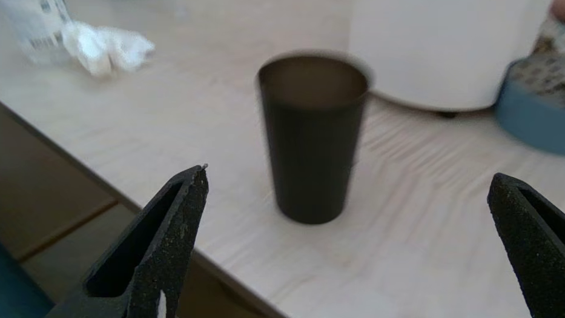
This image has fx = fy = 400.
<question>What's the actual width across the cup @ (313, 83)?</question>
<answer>Around 6.6 cm</answer>
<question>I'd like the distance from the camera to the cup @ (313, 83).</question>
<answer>Around 28.6 cm</answer>
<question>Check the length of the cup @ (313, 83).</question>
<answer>Around 13.0 cm</answer>
